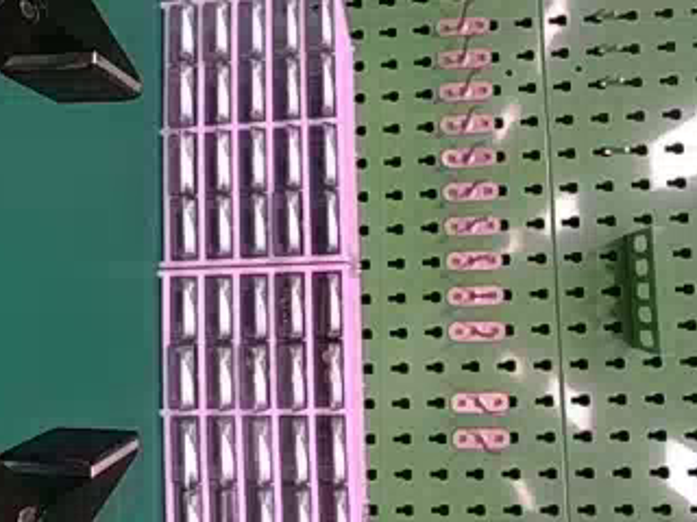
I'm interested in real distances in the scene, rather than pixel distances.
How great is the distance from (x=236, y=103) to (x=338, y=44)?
0.14 m

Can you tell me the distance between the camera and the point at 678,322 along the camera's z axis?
626 millimetres

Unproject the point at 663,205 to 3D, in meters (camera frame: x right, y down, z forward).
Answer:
(0.440, -0.078, 0.638)

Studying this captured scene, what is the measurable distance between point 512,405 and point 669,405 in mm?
209

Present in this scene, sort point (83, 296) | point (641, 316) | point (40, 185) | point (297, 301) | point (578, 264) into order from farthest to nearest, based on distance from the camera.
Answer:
point (578, 264) → point (641, 316) → point (297, 301) → point (83, 296) → point (40, 185)

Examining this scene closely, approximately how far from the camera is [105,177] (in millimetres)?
485

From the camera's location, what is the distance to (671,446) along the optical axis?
61.3 centimetres

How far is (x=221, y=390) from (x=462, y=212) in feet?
1.31

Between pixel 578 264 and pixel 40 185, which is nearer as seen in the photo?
pixel 40 185

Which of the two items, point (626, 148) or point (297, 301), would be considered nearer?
point (297, 301)

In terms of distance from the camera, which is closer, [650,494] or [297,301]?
[297,301]

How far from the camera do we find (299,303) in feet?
1.74

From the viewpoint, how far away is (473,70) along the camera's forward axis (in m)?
0.68

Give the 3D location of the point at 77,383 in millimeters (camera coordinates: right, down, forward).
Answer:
(-252, 115, 441)

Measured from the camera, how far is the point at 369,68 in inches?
27.62

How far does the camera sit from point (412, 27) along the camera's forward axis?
0.70m

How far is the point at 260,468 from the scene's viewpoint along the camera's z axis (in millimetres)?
525

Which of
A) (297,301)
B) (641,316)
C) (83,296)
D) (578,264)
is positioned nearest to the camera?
(83,296)

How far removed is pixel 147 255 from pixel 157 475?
9.81 inches

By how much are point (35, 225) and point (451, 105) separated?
53.8 cm

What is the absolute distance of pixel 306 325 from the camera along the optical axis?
0.53 meters

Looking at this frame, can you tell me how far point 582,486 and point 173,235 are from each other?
627 mm

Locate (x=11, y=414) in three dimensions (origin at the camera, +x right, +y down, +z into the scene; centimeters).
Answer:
(-27.0, 12.3, 38.1)
